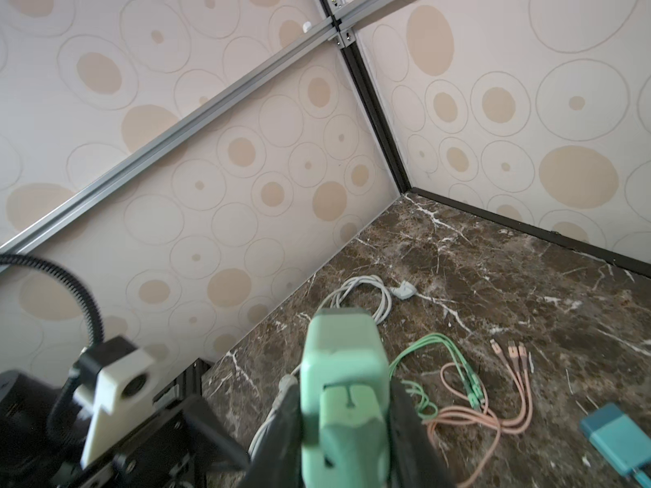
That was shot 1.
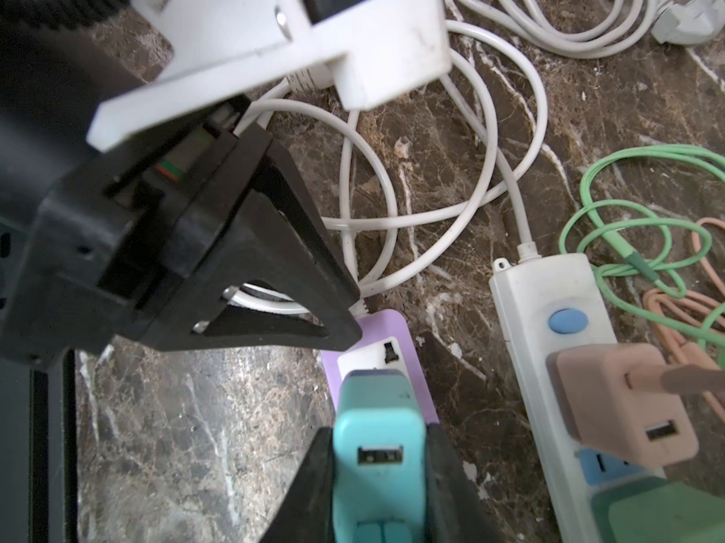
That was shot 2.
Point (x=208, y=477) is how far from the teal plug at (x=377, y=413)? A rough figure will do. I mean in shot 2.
The distance is about 15cm.
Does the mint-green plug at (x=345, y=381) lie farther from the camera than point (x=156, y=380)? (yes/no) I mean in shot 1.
No
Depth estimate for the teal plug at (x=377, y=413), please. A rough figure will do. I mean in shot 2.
I'd say 8cm.
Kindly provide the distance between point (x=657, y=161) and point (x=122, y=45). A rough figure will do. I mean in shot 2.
42cm or so.
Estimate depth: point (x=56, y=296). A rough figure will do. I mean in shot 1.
58cm or so.
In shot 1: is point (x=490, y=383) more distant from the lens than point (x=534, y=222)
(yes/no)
No
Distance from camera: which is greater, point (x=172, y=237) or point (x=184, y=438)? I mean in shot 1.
Point (x=172, y=237) is the more distant one.
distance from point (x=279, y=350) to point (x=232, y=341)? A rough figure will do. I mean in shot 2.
roughly 7cm
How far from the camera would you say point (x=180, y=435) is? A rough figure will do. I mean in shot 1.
It's roughly 27cm from the lens.
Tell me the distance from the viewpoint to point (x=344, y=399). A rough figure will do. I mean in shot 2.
That's 9cm.
